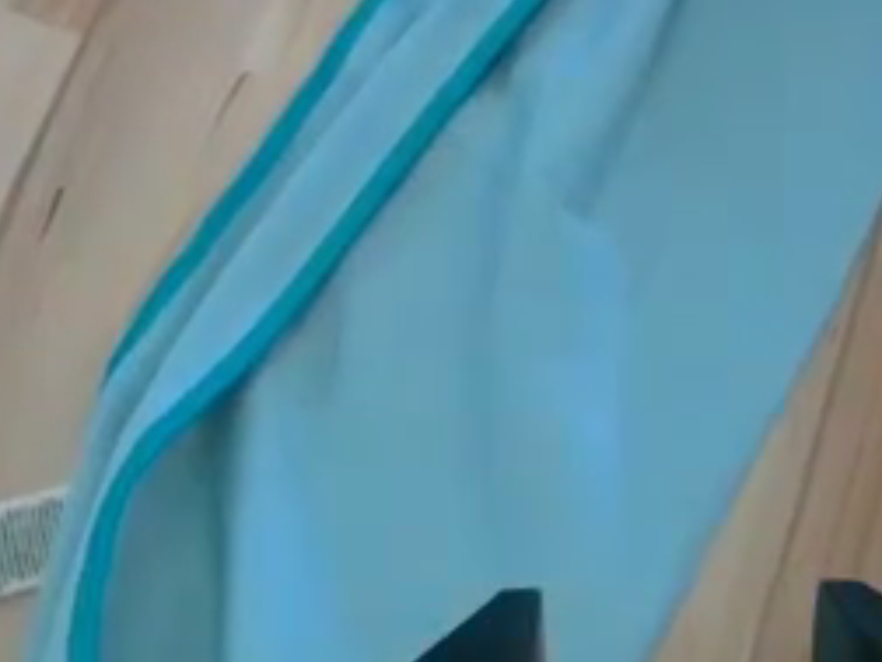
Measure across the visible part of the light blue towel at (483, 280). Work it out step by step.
Actual span ≈ 15.8 cm
Edges: (253, 159), (764, 429)
Apparent span = sqrt((764 - 253)^2 + (429 - 159)^2) = 578 px
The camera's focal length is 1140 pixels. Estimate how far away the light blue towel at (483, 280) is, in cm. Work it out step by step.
Depth = focal length * actual span / apparent span = 1140 * 15.8 / 578 = 31.2 cm
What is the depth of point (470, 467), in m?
0.300
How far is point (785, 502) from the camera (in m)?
0.306
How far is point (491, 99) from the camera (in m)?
0.319
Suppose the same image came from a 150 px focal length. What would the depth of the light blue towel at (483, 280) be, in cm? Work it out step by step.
Depth = focal length * actual span / apparent span = 150 * 15.8 / 578 = 4.1 cm
